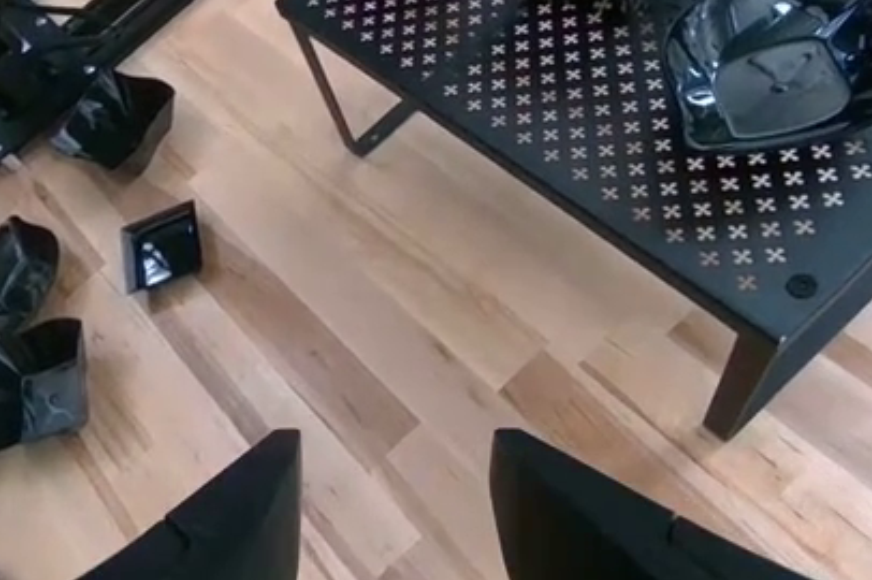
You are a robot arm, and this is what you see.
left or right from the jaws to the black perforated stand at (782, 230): right
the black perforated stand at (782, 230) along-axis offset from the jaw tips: 165 millimeters
